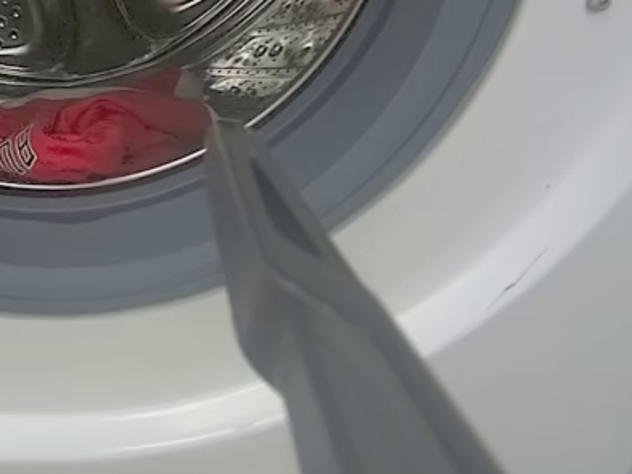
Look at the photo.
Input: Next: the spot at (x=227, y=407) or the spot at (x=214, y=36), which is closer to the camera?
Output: The spot at (x=227, y=407).
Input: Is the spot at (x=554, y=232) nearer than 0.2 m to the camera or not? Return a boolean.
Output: False
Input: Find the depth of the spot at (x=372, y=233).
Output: 0.392 m.
